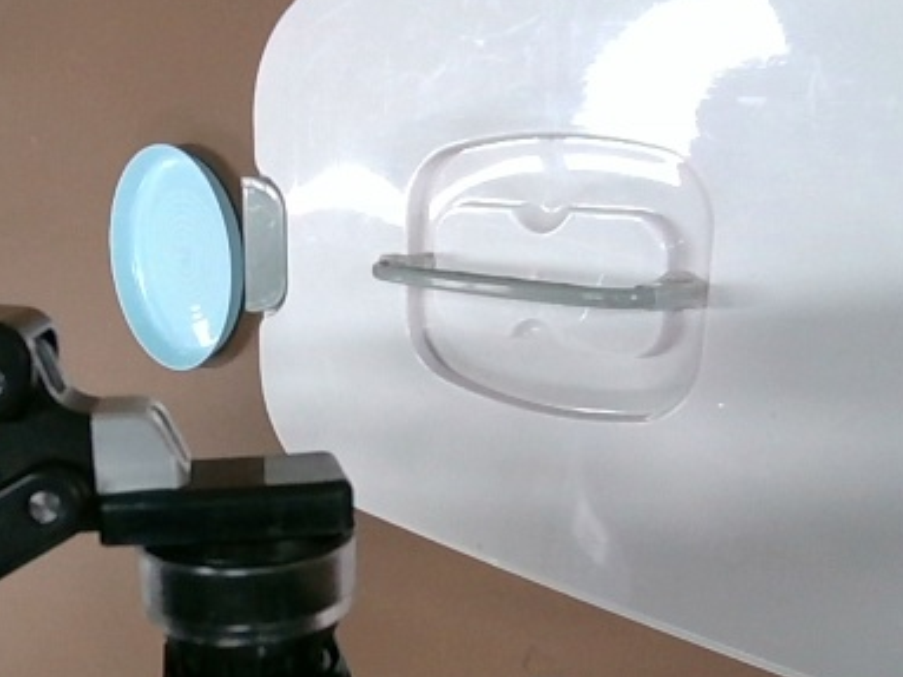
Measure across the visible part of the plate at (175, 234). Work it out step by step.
Actual size ~ 17.8 cm
Edge pixels: (176, 149), (176, 369)
Size in pixels = 369 - 149 = 220 px
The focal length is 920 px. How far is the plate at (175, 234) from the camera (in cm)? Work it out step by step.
Depth = focal length * actual size / size in pixels = 920 * 17.8 / 220 = 74.4 cm
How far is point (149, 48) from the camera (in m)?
0.747
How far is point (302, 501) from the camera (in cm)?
15.3
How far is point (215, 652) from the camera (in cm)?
15.8
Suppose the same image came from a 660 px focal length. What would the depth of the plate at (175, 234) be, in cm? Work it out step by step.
Depth = focal length * actual size / size in pixels = 660 * 17.8 / 220 = 53.4 cm
